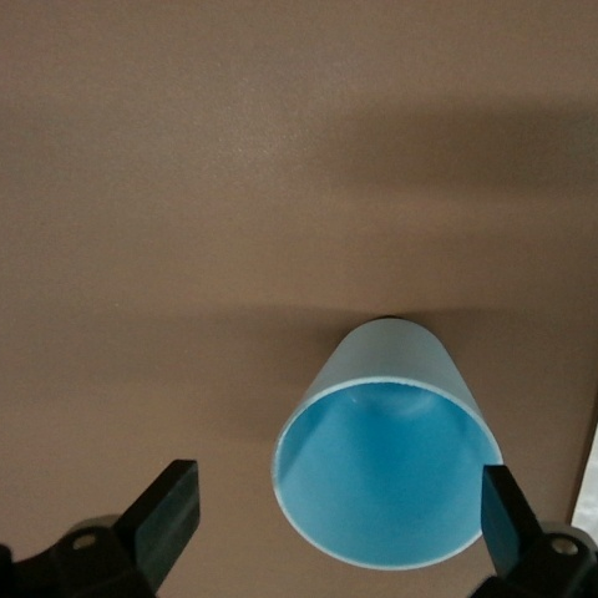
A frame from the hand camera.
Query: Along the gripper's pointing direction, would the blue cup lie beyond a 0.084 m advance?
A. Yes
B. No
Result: B. No
